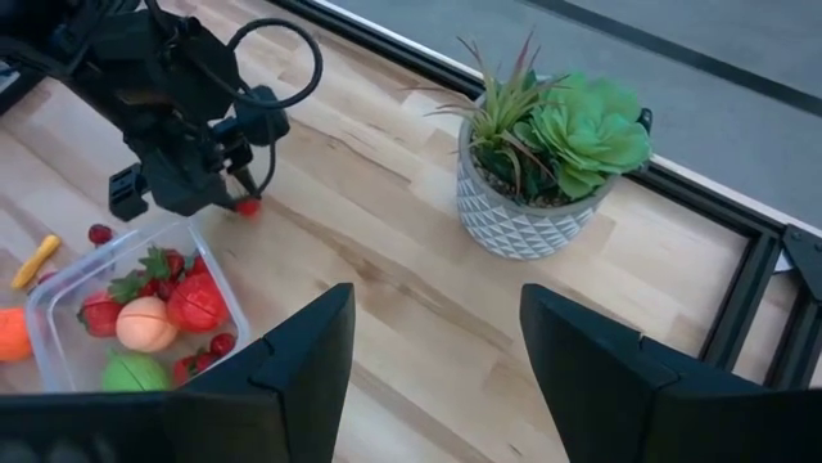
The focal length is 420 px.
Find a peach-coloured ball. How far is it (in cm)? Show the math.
Pixel: (147, 333)
Edge pixels: (132, 301), (155, 350)
Size in pixels = √((155 - 132)² + (350 - 301)²) = 54 px
True size ≈ 5.1 cm
Distance = focal length · true size / size in pixels = 420 · 5.1 / 54 = 39.7 cm
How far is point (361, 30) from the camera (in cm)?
54.5
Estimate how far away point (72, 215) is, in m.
0.490
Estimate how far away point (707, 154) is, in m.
1.392
